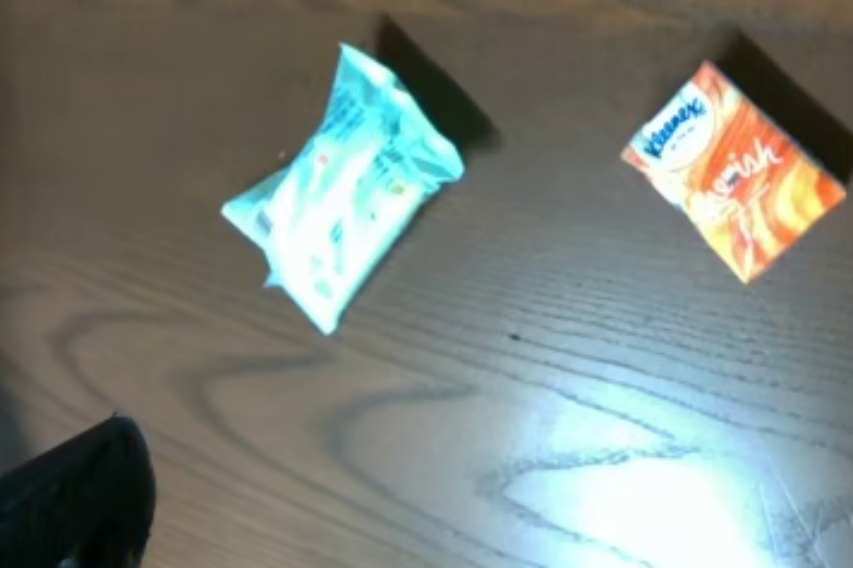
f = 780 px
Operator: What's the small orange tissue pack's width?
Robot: About 4.7 cm
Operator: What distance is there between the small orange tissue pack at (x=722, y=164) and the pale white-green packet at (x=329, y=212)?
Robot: About 18.4 cm
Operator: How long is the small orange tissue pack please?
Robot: About 6.9 cm
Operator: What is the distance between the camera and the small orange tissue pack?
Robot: About 29.4 cm
